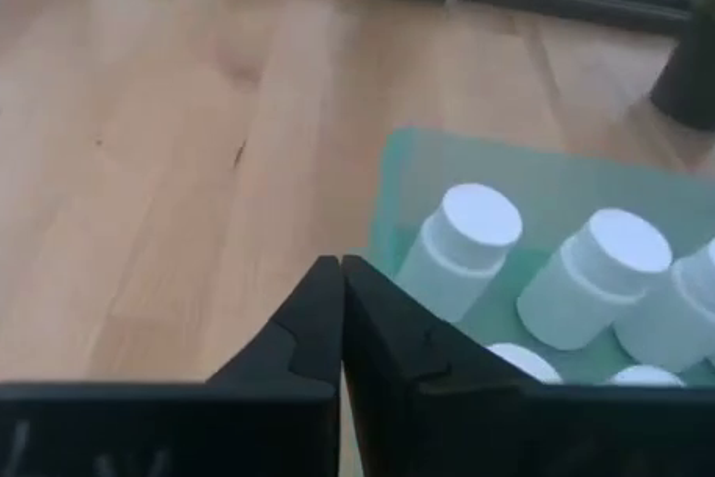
Prompt: To grasp the round cap at 474,233, what opening width is needed?
(A) 56 millimeters (B) 159 millimeters (C) 33 millimeters (D) 95 millimeters
Response: (C) 33 millimeters

Prompt: How long is the bottle at 596,276 please?
(A) 76 millimeters (B) 36 millimeters
Response: (A) 76 millimeters

Prompt: Give the depth of the bottle at 596,276 relative to the camera.
(A) 470 millimeters (B) 52 millimeters (C) 225 millimeters (D) 108 millimeters
Response: (C) 225 millimeters

